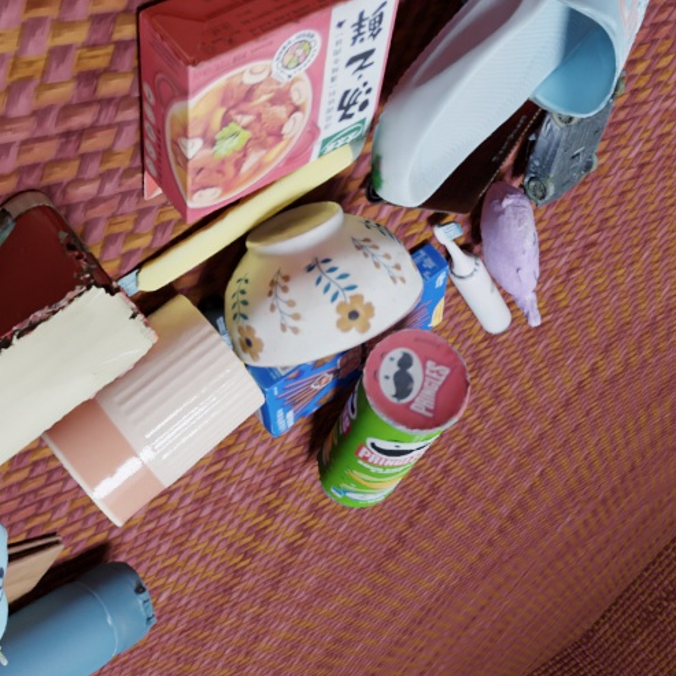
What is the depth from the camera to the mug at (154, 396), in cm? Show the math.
Opposite edges: (72, 478), (227, 342)
Physical span across the line of sight ≈ 11.2 cm
Apparent span = √((227 − 72)² + (478 − 342)²) = 206 px
Focal length ≈ 1260 px
Depth = focal length × physical span ÷ apparent span = 1260 × 11.2 ÷ 206 = 68.5 cm
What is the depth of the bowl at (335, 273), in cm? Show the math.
Opposite edges: (225, 287), (423, 286)
Physical span across the line of sight ≈ 11.0 cm
Apparent span = √((423 − 225)² + (287 − 286)²) = 198 px
Depth = focal length × physical span ÷ apparent span = 1260 × 11.0 ÷ 198 = 70.0 cm
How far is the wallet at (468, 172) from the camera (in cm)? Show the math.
Opposite edges: (365, 194), (543, 114)
Physical span across the line of sight ≈ 12.1 cm
Apparent span = √((543 − 365)² + (194 − 114)²) = 195 px
Depth = focal length × physical span ÷ apparent span = 1260 × 12.1 ÷ 195 = 78.2 cm
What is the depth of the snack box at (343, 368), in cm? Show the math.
Opposite edges: (259, 410), (449, 275)
Physical span across the line of sight ≈ 16.3 cm
Apparent span = √((449 − 259)² + (410 − 275)²) = 233 px
Depth = focal length × physical span ÷ apparent span = 1260 × 16.3 ÷ 233 = 88.1 cm
